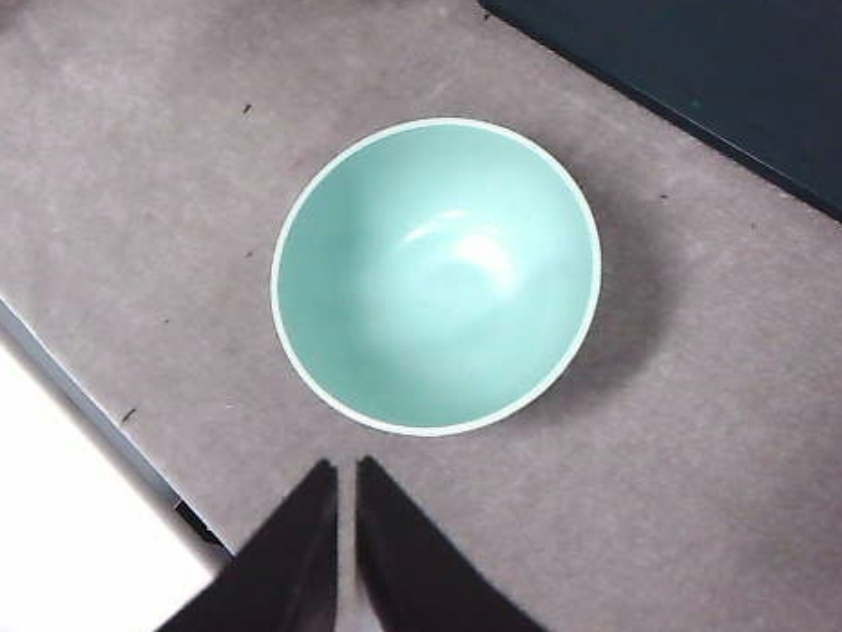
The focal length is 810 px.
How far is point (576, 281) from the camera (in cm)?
29.0
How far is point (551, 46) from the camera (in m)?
0.365
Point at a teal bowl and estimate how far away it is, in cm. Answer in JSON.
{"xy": [439, 261], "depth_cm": 34.6}
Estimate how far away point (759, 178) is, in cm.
32.4
